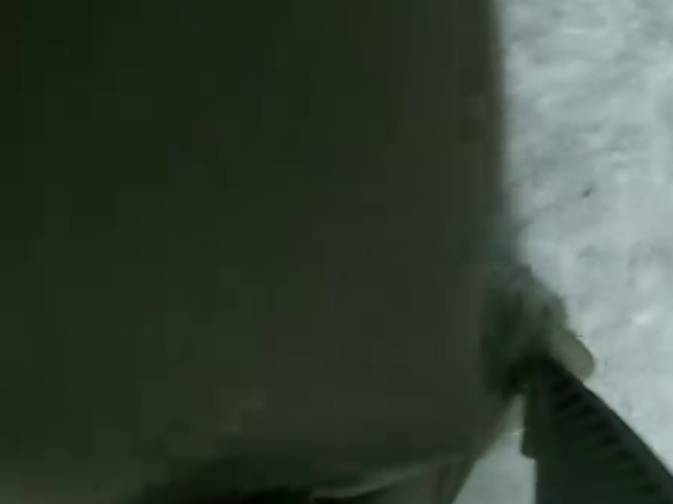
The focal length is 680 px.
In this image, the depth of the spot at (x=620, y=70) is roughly 114 mm.
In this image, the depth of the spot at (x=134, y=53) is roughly 111 mm.
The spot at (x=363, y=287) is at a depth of 120 mm.
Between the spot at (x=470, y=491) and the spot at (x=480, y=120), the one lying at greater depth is the spot at (x=470, y=491).
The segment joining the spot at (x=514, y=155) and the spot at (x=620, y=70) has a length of 22 mm.
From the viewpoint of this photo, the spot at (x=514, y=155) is 119 mm away.
